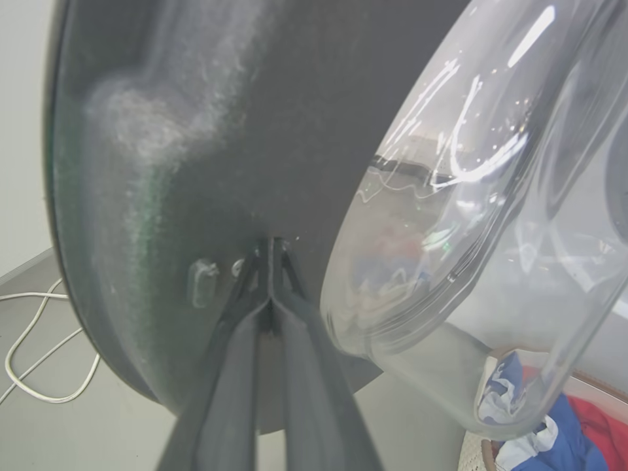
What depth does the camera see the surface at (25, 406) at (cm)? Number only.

53.8

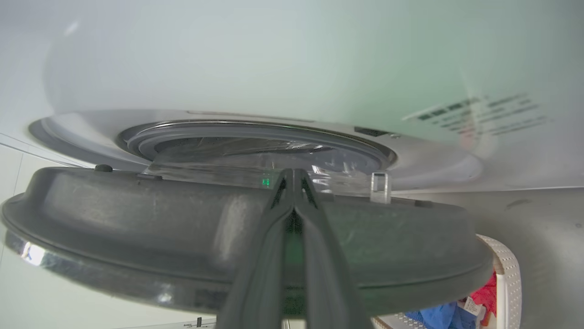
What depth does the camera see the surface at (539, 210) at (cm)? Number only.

40.0

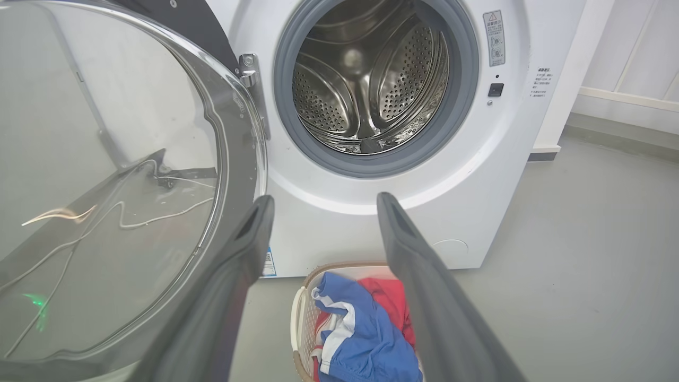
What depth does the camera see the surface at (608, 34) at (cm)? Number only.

127.3

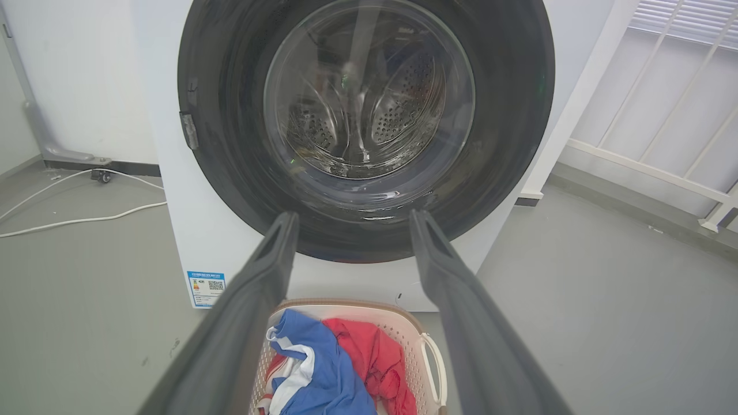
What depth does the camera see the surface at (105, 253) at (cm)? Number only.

71.6

